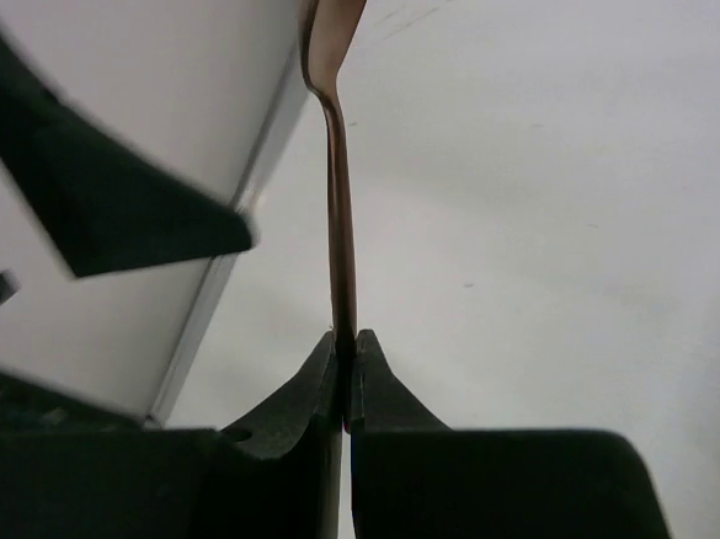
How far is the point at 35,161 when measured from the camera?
0.162 metres

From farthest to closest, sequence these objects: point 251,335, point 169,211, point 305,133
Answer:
1. point 305,133
2. point 251,335
3. point 169,211

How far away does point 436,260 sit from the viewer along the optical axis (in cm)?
44.4

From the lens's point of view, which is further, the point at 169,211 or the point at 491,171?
the point at 491,171

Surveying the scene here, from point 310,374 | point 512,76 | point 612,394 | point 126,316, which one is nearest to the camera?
point 310,374

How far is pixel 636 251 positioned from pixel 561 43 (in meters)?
0.210

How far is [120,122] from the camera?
0.607 m

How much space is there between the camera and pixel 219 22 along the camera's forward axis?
2.198ft

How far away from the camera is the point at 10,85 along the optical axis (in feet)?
0.502

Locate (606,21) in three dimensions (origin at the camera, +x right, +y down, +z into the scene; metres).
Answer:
(0.211, -0.213, 0.413)

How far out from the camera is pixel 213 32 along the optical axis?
0.668m

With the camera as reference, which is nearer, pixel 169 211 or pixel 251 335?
pixel 169 211

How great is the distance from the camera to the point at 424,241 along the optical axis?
1.503 feet

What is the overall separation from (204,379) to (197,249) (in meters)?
0.456

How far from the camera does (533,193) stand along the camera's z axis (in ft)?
1.332

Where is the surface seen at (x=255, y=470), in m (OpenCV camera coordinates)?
(-0.009, 0.018, 0.043)

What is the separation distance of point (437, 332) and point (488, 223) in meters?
0.105

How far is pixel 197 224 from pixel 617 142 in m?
0.341

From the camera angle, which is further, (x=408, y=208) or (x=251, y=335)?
(x=251, y=335)

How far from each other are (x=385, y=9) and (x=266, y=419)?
0.616m

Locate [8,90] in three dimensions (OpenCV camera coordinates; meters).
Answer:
(-0.109, -0.056, 0.152)

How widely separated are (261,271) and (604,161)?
1.259ft

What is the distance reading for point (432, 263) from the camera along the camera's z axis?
0.445m
